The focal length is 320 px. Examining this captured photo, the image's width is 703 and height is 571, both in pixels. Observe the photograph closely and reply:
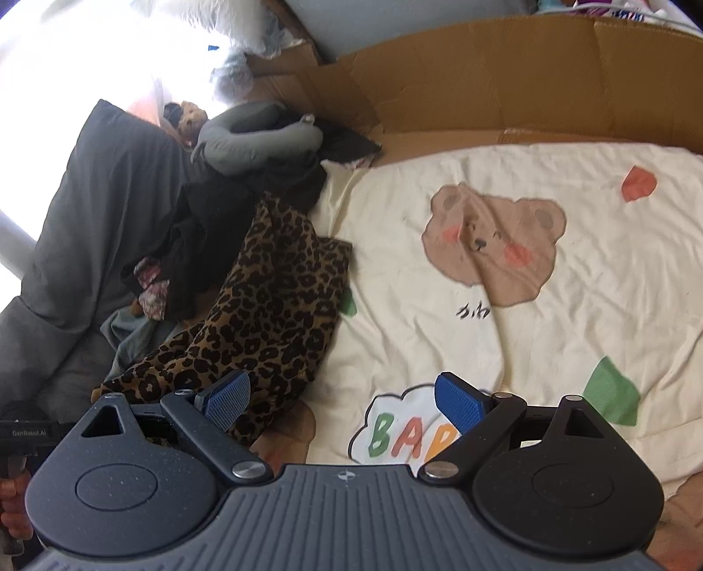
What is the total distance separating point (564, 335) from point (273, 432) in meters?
0.39

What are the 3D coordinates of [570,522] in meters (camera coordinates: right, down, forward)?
(0.039, 0.039, 0.036)

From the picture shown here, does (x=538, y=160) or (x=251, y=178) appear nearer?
(x=538, y=160)

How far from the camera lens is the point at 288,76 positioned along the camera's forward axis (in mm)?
659

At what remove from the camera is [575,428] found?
75 millimetres

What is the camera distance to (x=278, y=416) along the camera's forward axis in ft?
1.42

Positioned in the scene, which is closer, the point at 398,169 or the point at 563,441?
the point at 563,441

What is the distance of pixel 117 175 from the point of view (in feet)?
1.82

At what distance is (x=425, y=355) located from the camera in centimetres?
37.4

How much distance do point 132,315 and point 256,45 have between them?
648 millimetres

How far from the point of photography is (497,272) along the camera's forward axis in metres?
0.38

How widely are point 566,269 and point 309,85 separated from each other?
69.4cm

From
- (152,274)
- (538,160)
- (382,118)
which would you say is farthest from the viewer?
(382,118)

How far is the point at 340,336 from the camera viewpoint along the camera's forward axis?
0.45m

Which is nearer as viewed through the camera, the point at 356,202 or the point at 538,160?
the point at 538,160

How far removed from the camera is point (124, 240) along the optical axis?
1.951 feet

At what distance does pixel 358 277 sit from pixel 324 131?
0.46 m

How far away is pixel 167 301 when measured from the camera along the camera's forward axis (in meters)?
0.47

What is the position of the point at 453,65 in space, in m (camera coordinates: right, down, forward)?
(0.201, -0.442, 0.480)

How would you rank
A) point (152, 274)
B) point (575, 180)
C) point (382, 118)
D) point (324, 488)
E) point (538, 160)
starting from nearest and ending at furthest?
point (324, 488) → point (575, 180) → point (538, 160) → point (152, 274) → point (382, 118)

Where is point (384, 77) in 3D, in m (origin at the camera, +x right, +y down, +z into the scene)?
(0.081, -0.482, 0.592)

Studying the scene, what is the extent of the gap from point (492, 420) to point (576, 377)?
27.0 cm

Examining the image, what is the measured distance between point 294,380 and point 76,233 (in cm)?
60.5
